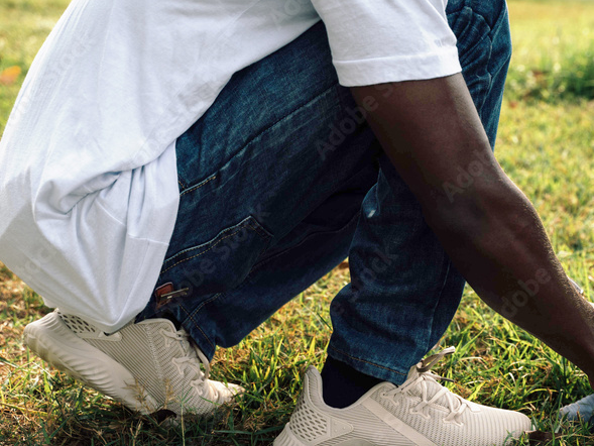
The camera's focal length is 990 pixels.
Camera distance of the man's sneaker near (395, 425)?
(1) 1151 millimetres
(2) 6281 millimetres
(3) 3568 millimetres
(4) 2027 millimetres

1

how far is the black sock near (344, 383) from the man's sneaker near (395, 425) in real life
(1) 77 millimetres
(2) 139 millimetres
(3) 252 millimetres

1

